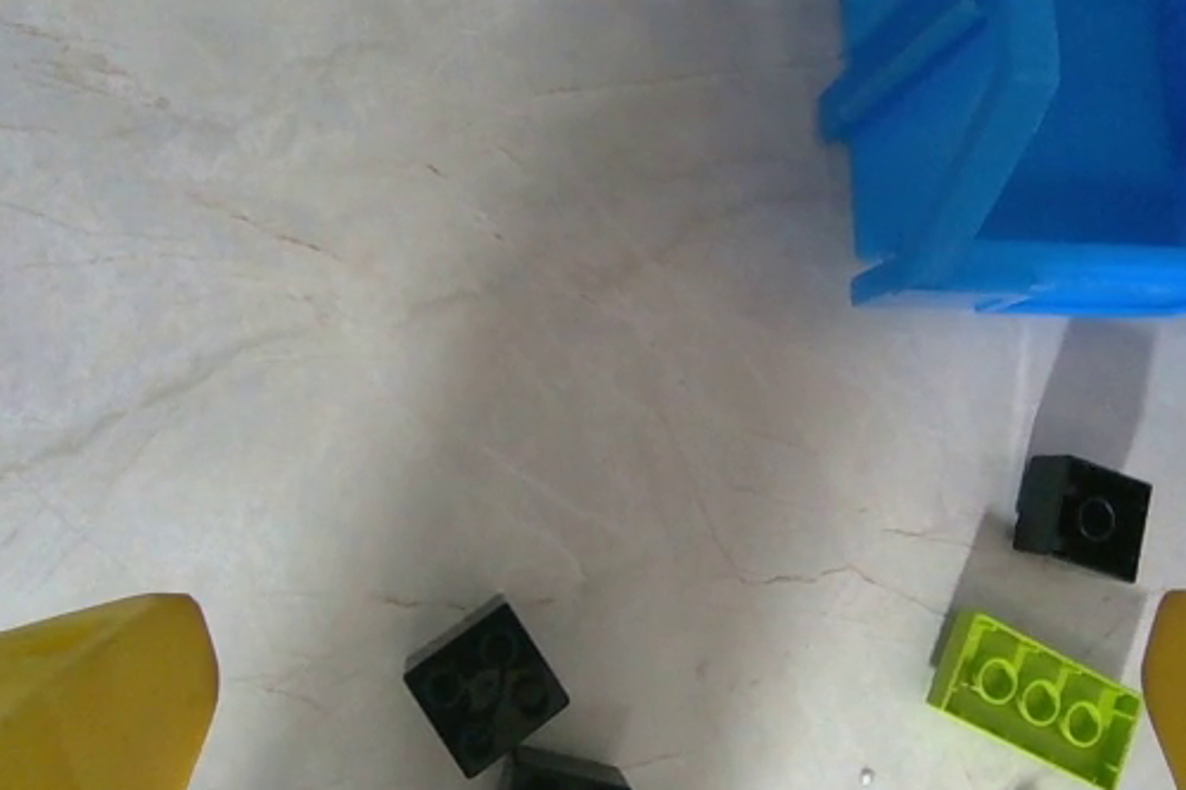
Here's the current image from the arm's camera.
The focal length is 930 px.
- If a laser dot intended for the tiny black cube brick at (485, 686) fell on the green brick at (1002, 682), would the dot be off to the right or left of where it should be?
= right
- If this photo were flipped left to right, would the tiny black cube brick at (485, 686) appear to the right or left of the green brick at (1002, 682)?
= right
